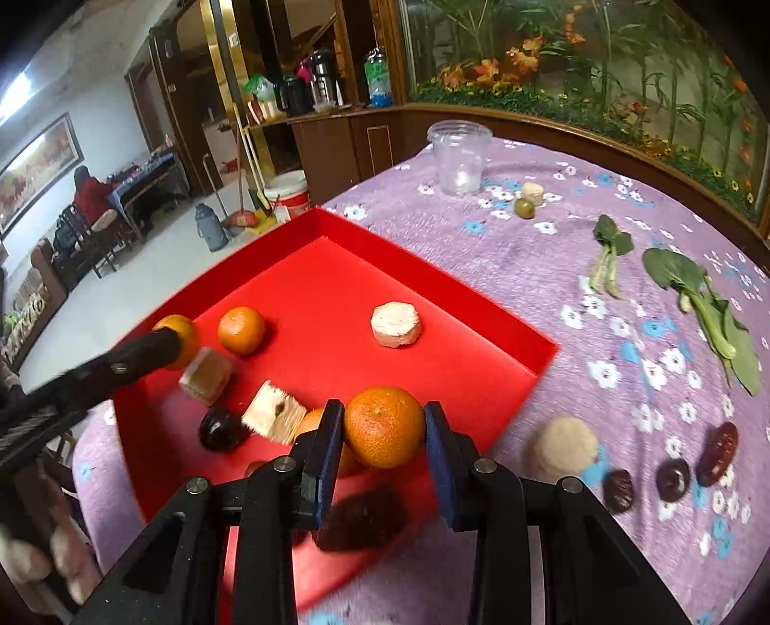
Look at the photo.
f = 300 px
Query: If the robot shifts sideways to the camera's left, does it go away from or toward the dark plum?
Result: Toward
Query: If the green fruit located at <525, 208> is dragged toward the dark plum, which side of the green fruit located at <525, 208> trails, right or left?
Result: Right
Query: If they were matching objects, which would take up more pixels in this wrist-camera shot, the dark plum or the green fruit located at <525, 208>?
Result: The dark plum
Query: If they were exactly equal in size, which would fill less of the frame: the dark plum or the green fruit located at <525, 208>?
Result: The green fruit
Query: On which side should I place a label so it sits over the green fruit located at <525, 208>, left or right?
Result: Right
